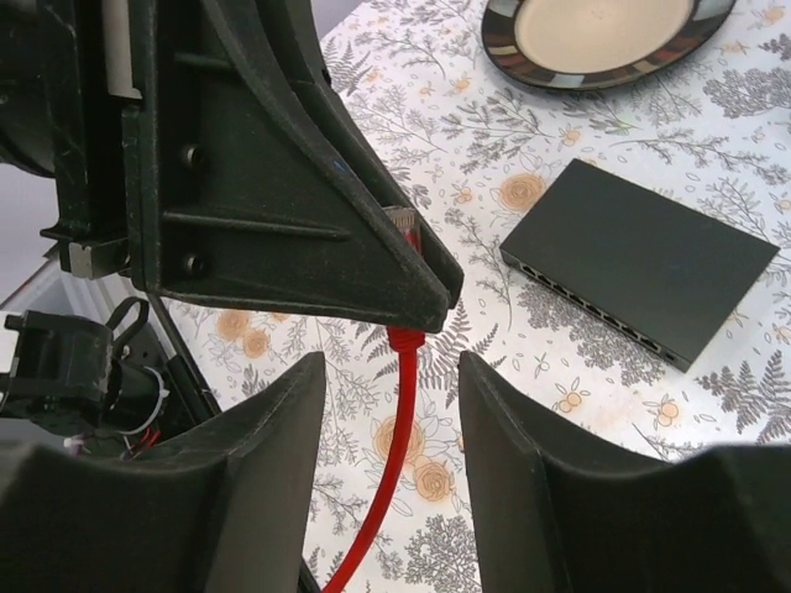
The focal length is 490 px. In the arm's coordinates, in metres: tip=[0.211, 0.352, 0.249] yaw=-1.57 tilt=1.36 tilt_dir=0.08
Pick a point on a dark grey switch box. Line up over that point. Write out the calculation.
Dark grey switch box: at (651, 266)
Where the gripper would land: (398, 370)
Error right in the picture: about 0.116 m
Error up in the picture: about 0.126 m
Picture right, in the arm's axes = (cos(yaw), sin(yaw)) = (cos(-1.57), sin(-1.57)) = (0.001, -1.000)
Picture up, in the arm's axes = (-sin(yaw), cos(yaw)) = (1.000, 0.001)
Move = error right * picture right + error up * picture up = 0.116 * (0.001, -1.000) + 0.126 * (1.000, 0.001) = (0.126, -0.116) m
Goal = tip + move = (0.211, 0.352) + (0.126, -0.116) = (0.337, 0.236) m
Distance to move = sqrt(0.126^2 + (-0.116)^2) = 0.171 m
Lined up to begin with (within 0.02 m)? 0.171 >= 0.02, so no
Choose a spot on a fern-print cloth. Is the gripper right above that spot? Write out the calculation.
Fern-print cloth: at (473, 147)
Where the gripper would land: (398, 370)
Error right in the picture: about -0.003 m
Error up in the picture: about 0.295 m
Picture right, in the arm's axes = (cos(yaw), sin(yaw)) = (cos(-1.57), sin(-1.57)) = (0.001, -1.000)
Picture up, in the arm's axes = (-sin(yaw), cos(yaw)) = (1.000, 0.001)
Move = error right * picture right + error up * picture up = -0.003 * (0.001, -1.000) + 0.295 * (1.000, 0.001) = (0.295, 0.003) m
Goal = tip + move = (0.211, 0.352) + (0.295, 0.003) = (0.506, 0.355) m
Distance to move = sqrt(0.295^2 + 0.003^2) = 0.295 m
Lined up (within 0.02 m)? 0.295 >= 0.02, so no
